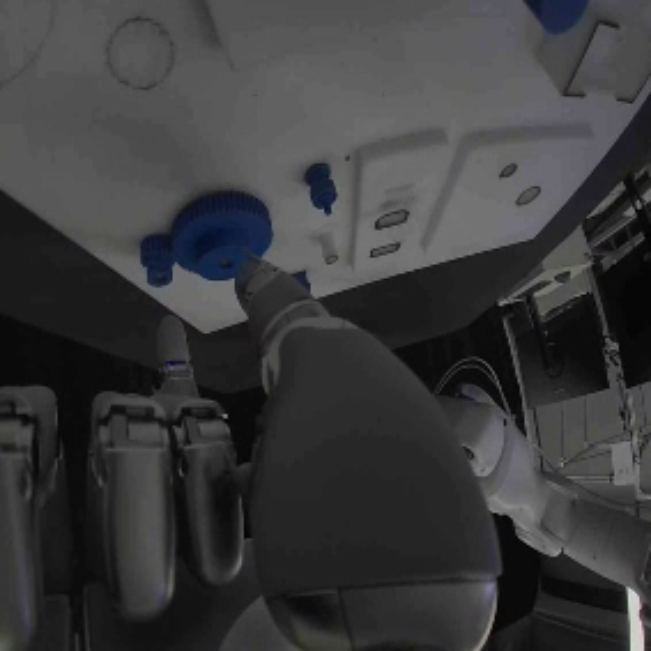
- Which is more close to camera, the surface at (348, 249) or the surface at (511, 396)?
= surface at (348, 249)
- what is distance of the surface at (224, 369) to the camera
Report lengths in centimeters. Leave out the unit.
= 48.7
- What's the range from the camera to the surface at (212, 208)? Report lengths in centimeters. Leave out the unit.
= 14.9
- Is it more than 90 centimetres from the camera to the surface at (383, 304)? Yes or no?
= No.
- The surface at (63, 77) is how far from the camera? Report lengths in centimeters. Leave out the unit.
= 6.7
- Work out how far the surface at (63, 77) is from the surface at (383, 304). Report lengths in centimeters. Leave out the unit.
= 37.7
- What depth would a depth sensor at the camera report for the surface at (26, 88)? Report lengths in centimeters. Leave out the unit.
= 6.1
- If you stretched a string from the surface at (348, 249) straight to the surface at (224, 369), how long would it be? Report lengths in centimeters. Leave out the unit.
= 31.9
